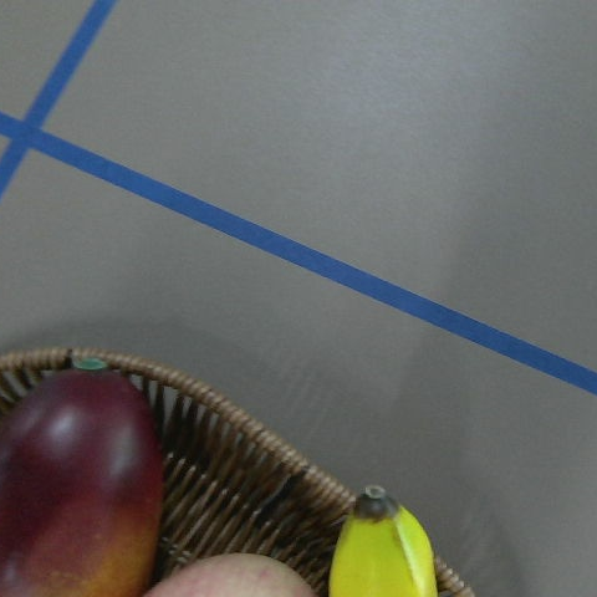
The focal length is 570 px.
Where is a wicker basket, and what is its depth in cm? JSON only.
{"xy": [243, 491], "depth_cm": 24.1}
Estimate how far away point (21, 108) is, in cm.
28.0
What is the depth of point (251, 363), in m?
0.27
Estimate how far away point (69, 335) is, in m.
0.27
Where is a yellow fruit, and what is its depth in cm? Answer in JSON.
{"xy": [383, 550], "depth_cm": 18.2}
